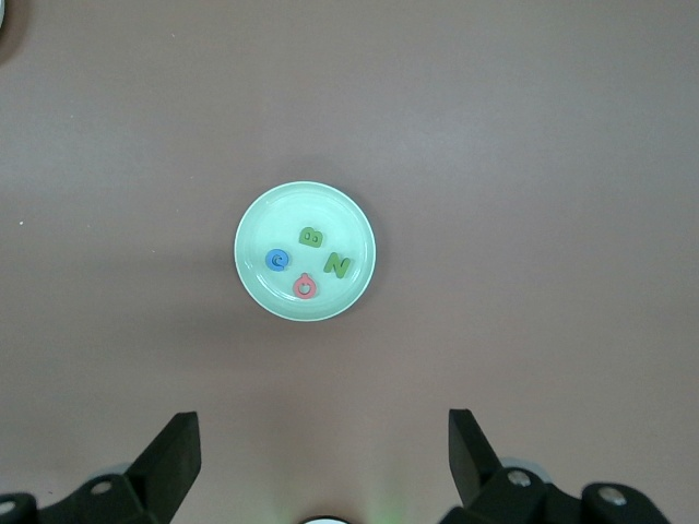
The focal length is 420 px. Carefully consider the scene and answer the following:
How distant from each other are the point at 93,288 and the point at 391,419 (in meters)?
0.499

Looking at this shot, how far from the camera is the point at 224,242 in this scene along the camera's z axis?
0.618 metres

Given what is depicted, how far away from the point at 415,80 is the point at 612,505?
0.571 metres

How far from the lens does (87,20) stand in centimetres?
57.0

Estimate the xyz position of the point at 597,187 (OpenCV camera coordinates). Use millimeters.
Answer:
(348, -108, 593)

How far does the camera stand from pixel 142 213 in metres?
0.613

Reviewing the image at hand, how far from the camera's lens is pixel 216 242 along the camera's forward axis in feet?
2.028

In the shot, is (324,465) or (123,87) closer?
(123,87)

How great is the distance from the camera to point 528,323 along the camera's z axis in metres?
0.629

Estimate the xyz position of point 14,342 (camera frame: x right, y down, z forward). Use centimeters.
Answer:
(-52.6, 12.3, 65.3)

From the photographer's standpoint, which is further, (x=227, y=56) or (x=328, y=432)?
(x=328, y=432)

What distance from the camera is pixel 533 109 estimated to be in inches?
22.73

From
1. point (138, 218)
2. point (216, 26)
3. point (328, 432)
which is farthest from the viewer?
point (328, 432)

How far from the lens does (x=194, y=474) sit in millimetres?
143

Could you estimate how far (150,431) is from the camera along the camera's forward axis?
0.672m

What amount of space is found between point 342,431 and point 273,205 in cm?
36.7

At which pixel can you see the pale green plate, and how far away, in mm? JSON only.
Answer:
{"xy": [259, 296], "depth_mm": 611}

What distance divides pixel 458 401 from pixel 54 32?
783 mm
